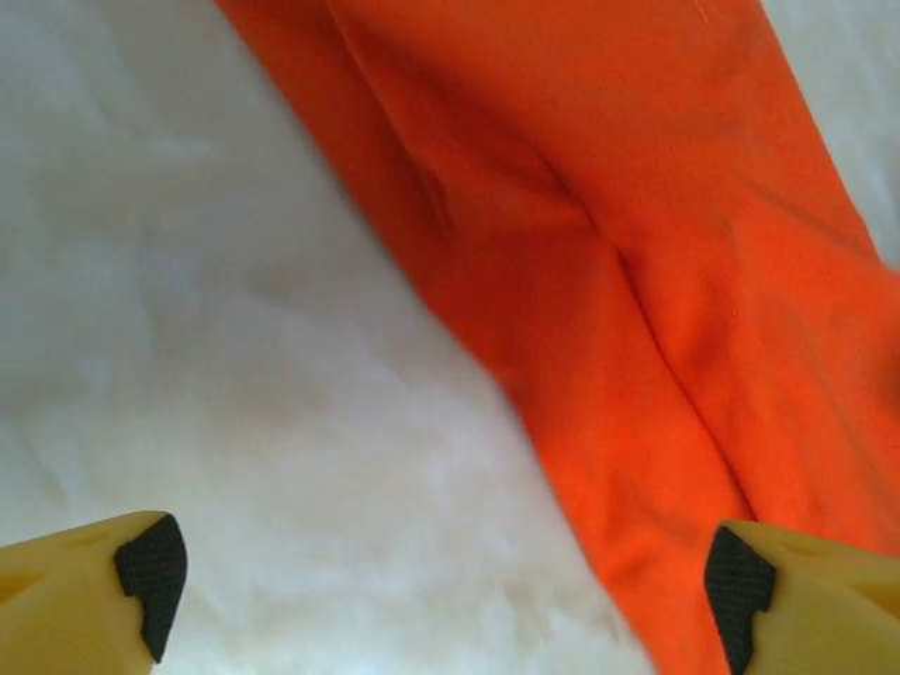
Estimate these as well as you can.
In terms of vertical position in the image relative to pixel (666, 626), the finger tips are further up.
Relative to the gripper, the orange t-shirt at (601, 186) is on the right.
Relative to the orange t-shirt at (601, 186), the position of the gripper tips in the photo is lower.
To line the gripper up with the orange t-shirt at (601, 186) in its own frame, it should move 4.5 cm to the right and 4.2 cm up.
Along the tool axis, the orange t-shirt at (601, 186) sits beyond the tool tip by 9.5 cm.
